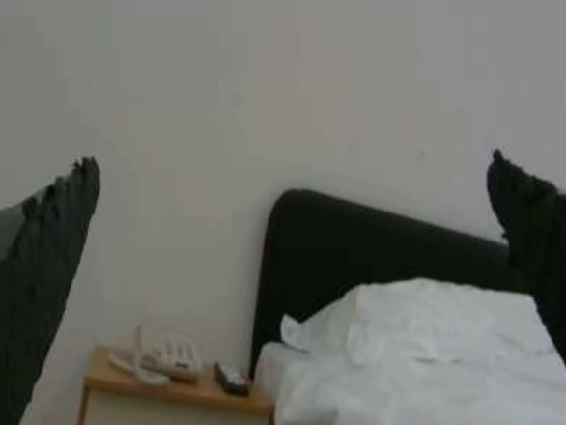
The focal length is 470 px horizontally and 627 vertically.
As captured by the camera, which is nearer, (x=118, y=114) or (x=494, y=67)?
(x=118, y=114)

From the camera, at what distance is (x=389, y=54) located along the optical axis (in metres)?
1.489

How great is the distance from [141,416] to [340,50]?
3.145 ft

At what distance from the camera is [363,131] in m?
1.455

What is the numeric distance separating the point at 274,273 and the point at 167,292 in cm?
29.5

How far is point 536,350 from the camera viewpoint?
1.021 m

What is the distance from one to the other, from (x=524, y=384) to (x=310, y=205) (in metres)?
0.652

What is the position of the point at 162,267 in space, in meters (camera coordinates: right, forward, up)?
(-0.323, 1.254, -0.108)

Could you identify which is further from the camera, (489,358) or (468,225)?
(468,225)

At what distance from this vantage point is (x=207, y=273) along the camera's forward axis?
4.235ft

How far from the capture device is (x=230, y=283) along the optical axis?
1310 mm

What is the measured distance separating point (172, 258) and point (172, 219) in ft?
0.256

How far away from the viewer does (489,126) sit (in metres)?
1.613

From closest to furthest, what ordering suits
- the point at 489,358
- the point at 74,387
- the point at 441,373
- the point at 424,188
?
1. the point at 441,373
2. the point at 489,358
3. the point at 74,387
4. the point at 424,188

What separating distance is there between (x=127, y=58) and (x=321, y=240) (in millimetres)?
656

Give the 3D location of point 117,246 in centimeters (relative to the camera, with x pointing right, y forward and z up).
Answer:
(-43.6, 121.7, -6.6)

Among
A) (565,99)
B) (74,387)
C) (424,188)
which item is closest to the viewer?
(74,387)

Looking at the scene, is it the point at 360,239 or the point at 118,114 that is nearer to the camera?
the point at 118,114

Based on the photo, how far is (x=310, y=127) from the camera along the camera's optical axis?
4.587 ft

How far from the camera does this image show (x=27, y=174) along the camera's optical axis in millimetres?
1155

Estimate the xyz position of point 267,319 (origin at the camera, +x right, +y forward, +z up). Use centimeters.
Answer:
(-4.6, 131.2, -21.8)

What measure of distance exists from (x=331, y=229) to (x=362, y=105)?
31.4 centimetres

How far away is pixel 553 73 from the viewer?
1.710m
